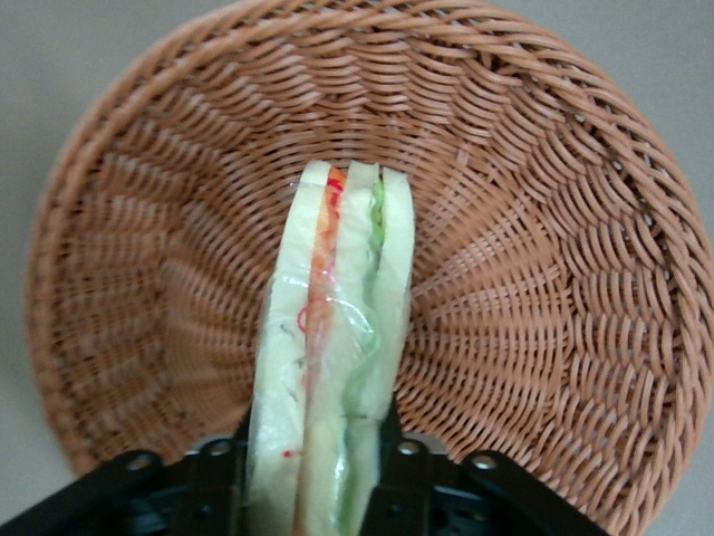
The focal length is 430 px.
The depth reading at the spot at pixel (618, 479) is 0.187 meters.
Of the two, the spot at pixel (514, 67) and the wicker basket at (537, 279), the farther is the wicker basket at (537, 279).
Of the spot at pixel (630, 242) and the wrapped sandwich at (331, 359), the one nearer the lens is the wrapped sandwich at (331, 359).
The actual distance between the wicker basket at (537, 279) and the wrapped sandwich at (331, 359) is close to 0.130 meters.
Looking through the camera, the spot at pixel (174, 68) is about 0.169 meters away.
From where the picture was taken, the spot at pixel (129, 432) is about 0.221 meters away.
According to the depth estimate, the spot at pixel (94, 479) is 0.102 meters from the camera.
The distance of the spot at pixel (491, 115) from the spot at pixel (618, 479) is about 0.167 meters.
